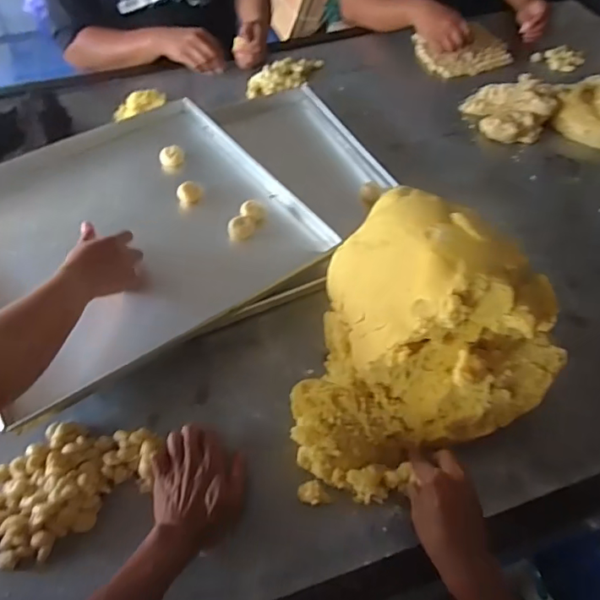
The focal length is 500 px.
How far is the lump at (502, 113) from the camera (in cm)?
102.7
